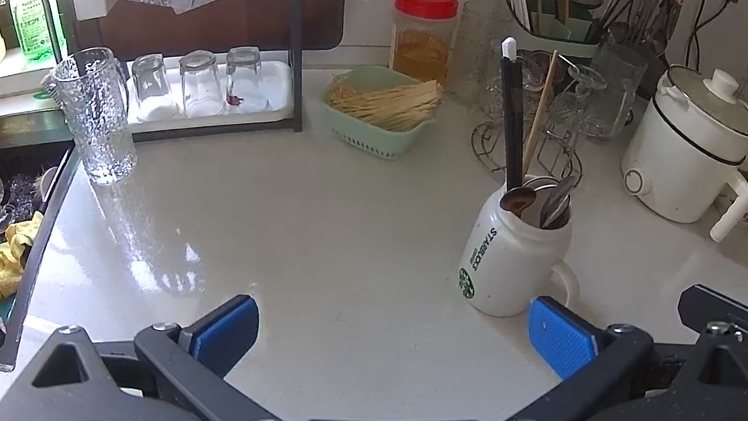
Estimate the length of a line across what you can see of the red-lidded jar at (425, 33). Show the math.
True size ~ 8.6 cm
Endpoints: (393, 27), (451, 38)
Size in the image = sqrt((451 - 393)**2 + (38 - 27)**2) = 59 px
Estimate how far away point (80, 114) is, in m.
0.402
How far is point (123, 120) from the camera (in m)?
0.460
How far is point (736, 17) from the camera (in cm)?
75.2
